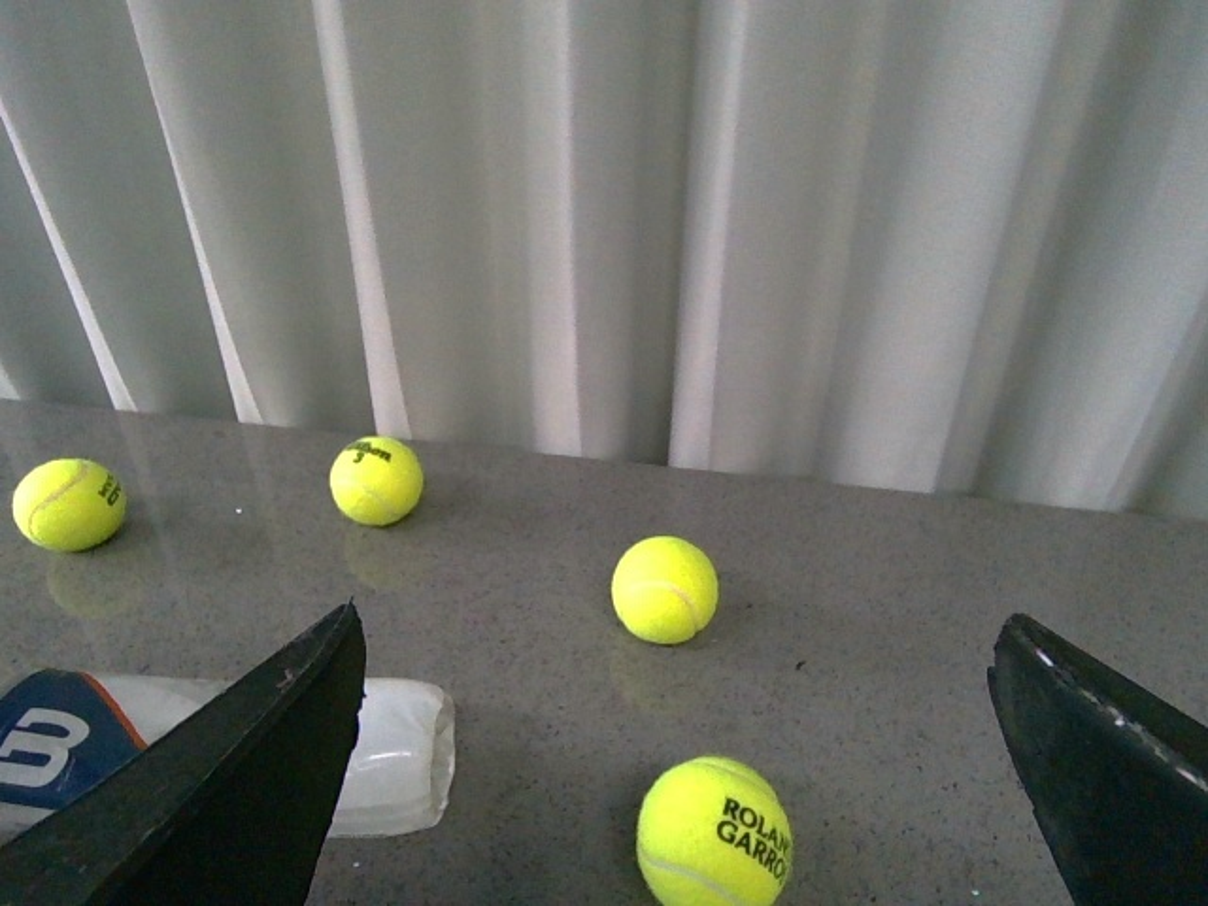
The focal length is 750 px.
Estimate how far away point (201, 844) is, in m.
0.067
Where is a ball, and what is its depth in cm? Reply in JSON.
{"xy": [714, 838], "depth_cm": 31.5}
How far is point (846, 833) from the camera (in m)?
0.376
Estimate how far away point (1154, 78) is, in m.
0.496
